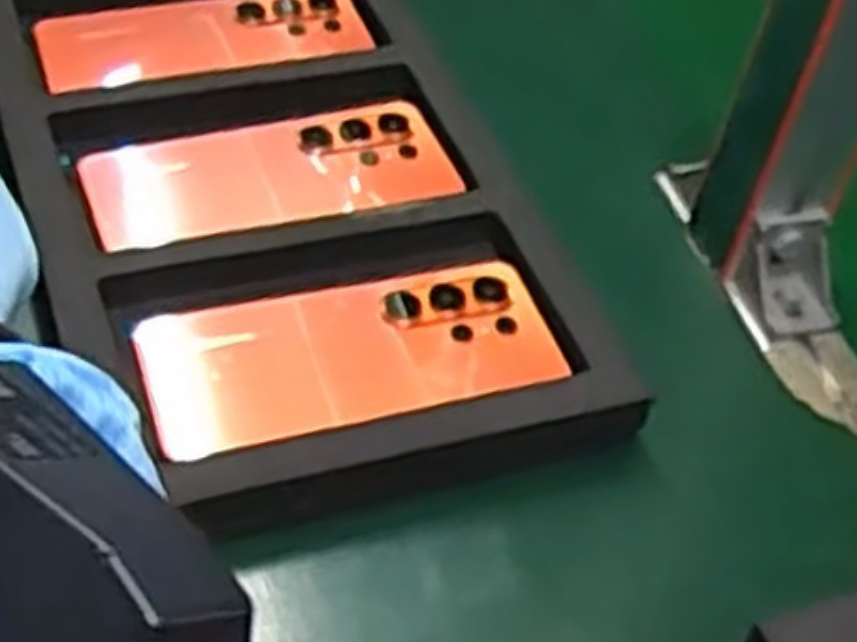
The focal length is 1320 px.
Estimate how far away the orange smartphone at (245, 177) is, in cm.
61.6
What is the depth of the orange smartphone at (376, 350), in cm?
54.3
